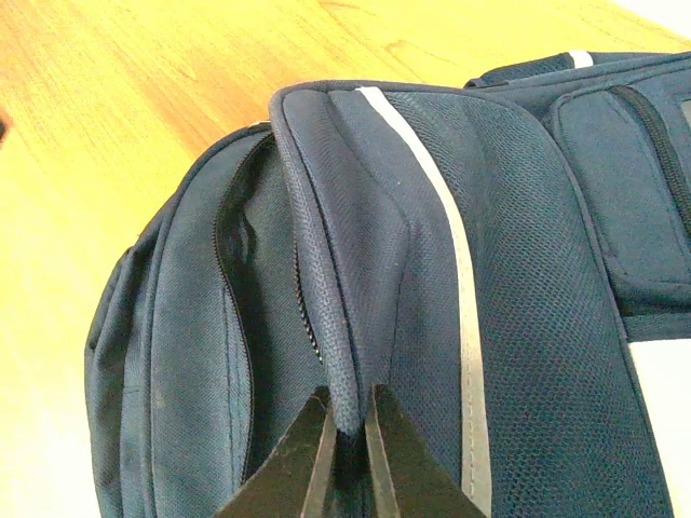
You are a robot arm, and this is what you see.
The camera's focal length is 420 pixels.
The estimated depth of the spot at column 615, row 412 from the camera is 14.4 cm.
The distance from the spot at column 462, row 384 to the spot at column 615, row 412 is 6.1 cm.
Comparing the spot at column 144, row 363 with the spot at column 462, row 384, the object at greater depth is the spot at column 144, row 363.
